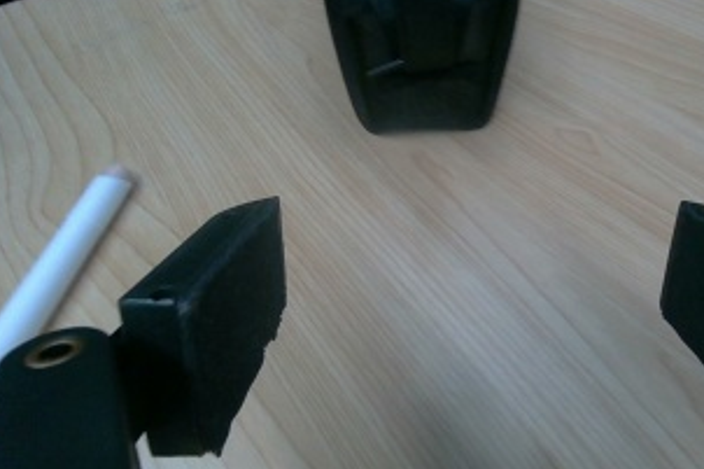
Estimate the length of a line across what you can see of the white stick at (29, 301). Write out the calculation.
Actual span ≈ 1.4 cm
Opposite edges: (14, 291), (50, 316)
Apparent span = √((50 - 14)² + (316 - 291)²) = 44 px
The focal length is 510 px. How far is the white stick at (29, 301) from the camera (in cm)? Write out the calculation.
Depth = focal length × actual span / apparent span = 510 × 1.4 / 44 = 16.2 cm
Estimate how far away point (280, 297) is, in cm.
9.5
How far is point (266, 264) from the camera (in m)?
0.088
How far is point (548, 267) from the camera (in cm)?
17.6
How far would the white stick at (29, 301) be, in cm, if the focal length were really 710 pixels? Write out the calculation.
Depth = focal length × actual span / apparent span = 710 × 1.4 / 44 = 22.6 cm
